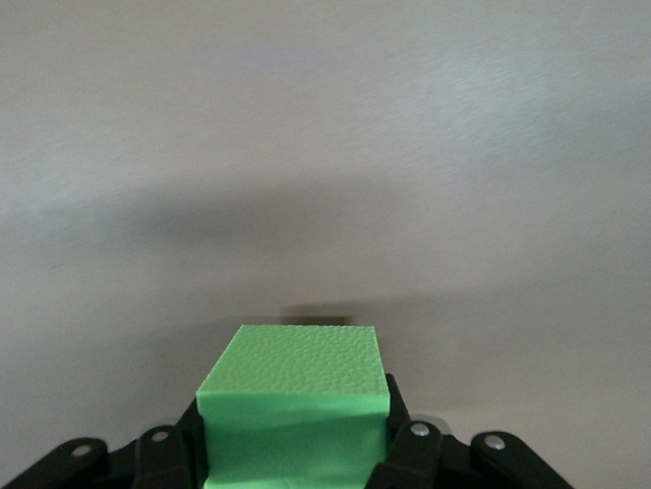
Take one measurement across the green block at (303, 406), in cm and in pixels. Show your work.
True size ≈ 6.0 cm
Edges: (198, 406), (389, 406)
Size in pixels = 389 - 198 = 191 px
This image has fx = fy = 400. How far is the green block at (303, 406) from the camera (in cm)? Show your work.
Distance = focal length × true size / size in pixels = 400 × 6.0 / 191 = 12.6 cm
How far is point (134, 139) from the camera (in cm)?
18.7
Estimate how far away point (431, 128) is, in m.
0.18
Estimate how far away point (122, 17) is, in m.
0.18
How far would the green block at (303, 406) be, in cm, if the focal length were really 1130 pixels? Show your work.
Distance = focal length × true size / size in pixels = 1130 × 6.0 / 191 = 35.5 cm
